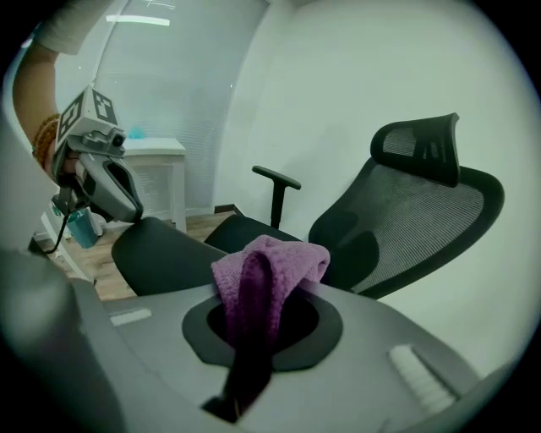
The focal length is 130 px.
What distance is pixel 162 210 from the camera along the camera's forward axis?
1053mm

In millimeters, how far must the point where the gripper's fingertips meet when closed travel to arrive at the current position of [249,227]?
472

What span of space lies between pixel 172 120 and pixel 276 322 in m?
1.381

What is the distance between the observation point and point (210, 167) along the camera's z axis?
118.1 cm

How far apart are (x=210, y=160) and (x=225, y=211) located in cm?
62.7

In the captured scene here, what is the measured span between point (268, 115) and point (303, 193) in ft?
2.641

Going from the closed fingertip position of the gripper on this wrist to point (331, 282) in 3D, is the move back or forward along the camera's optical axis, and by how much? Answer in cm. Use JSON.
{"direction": "forward", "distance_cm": 20.3}

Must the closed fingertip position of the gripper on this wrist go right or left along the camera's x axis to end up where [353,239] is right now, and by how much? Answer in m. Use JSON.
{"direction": "right", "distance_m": 0.251}

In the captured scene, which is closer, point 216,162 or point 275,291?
point 275,291

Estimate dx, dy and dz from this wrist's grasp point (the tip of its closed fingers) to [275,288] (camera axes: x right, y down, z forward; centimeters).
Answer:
(1.1, -0.8, -3.3)

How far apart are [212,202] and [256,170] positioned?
1000mm

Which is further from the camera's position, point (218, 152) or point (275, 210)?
point (218, 152)

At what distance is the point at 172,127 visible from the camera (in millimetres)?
809

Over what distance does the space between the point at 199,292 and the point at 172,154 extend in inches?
26.53

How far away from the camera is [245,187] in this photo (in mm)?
1328

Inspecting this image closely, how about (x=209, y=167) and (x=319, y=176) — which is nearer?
(x=319, y=176)

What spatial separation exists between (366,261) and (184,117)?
4.741ft

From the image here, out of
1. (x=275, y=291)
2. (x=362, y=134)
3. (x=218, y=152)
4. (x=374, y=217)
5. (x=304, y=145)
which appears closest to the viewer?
(x=275, y=291)

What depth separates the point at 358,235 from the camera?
0.317 metres

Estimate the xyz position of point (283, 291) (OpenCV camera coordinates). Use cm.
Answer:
(0.9, 4.7, 7.3)

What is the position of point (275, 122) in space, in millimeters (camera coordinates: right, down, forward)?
(54, -792, 946)

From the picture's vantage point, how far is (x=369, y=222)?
0.305 metres

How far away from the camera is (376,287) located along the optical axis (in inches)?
7.33

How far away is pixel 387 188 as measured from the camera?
30.0 cm

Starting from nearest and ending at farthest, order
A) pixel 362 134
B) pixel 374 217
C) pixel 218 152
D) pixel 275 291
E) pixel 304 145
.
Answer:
pixel 275 291 → pixel 374 217 → pixel 362 134 → pixel 304 145 → pixel 218 152

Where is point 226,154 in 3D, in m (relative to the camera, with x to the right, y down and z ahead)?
(-0.420, -0.618, 1.187)

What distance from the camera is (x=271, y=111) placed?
3.126 feet
